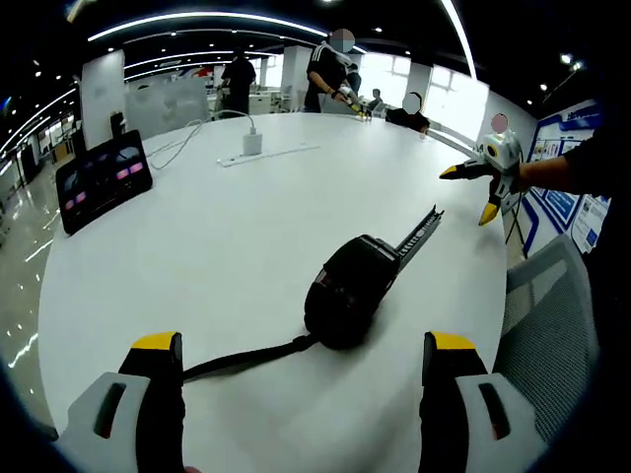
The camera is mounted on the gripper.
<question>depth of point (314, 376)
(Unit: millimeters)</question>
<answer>Close to 147 mm.</answer>
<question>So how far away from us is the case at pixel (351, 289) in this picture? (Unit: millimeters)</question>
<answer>Somewhere near 128 mm.</answer>
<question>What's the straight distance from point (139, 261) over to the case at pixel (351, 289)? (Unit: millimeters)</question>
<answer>Looks like 261 mm.</answer>
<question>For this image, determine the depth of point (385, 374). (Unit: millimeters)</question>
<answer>Close to 153 mm.</answer>
